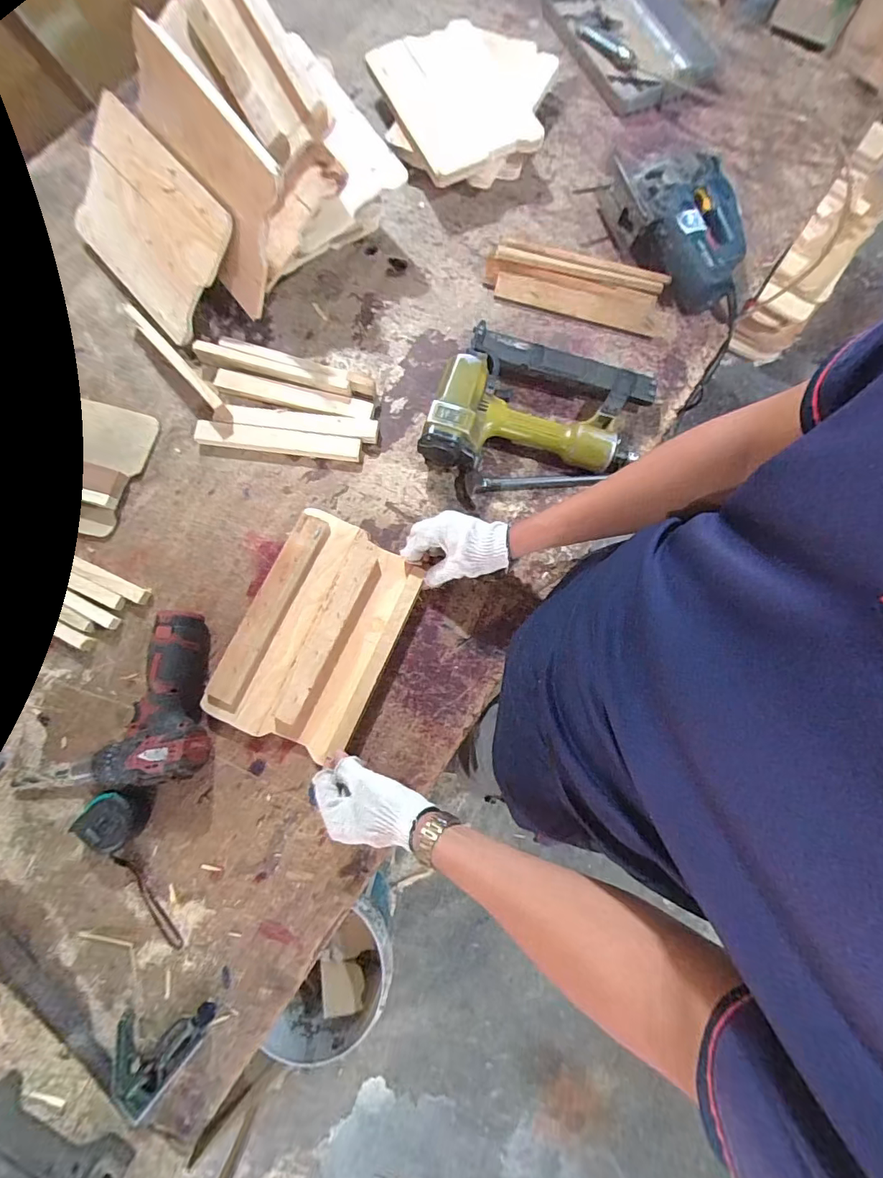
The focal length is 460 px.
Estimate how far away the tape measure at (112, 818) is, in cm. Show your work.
Endpoints: (149, 790), (91, 850)
Real size ≈ 9.8 cm
Size in pixels = √((149 - 91)² + (850 - 790)²) = 83 px
Distance from the camera = focal length · real size / size in pixels = 460 · 9.8 / 83 = 54.3 cm
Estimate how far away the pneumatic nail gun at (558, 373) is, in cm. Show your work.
Endpoints: (434, 395), (628, 458)
Real size ≈ 28.4 cm
Size in pixels = √((628 - 434)² + (458 - 395)²) = 204 px
Distance from the camera = focal length · real size / size in pixels = 460 · 28.4 / 204 = 64.0 cm
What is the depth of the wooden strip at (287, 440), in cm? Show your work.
Endpoints: (194, 433), (361, 452)
Real size ≈ 23.7 cm
Size in pixels = √((361 - 194)² + (452 - 433)²) = 168 px
Distance from the camera = focal length · real size / size in pixels = 460 · 23.7 / 168 = 64.9 cm
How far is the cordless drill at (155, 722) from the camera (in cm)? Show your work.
Endpoints: (194, 614), (41, 791)
Real size ≈ 28.2 cm
Size in pixels = √((194 - 41)² + (791 - 614)²) = 234 px
Distance from the camera = focal length · real size / size in pixels = 460 · 28.2 / 234 = 55.4 cm
